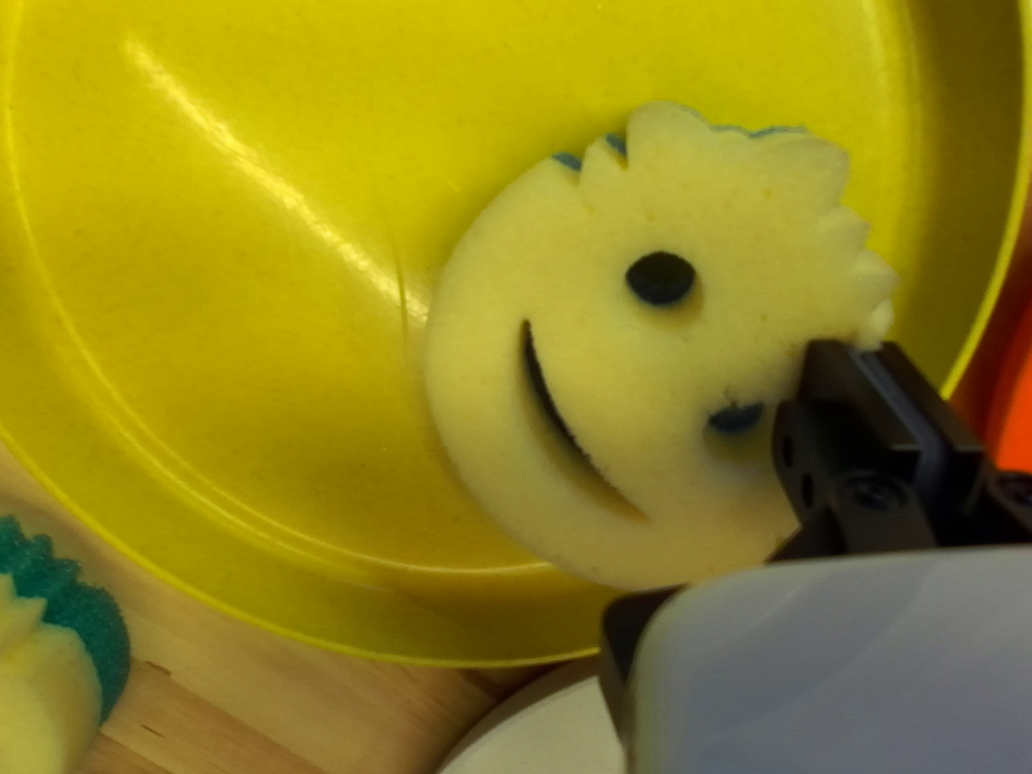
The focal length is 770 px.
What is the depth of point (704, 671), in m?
0.070
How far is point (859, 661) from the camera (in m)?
0.069
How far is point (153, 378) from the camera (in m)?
0.205
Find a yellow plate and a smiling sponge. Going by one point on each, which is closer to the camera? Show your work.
Yellow plate: at (188, 175), depth ≈ 18.6 cm
Smiling sponge: at (661, 261), depth ≈ 16.4 cm
Comparison: 16.4 < 18.6
Closer: smiling sponge
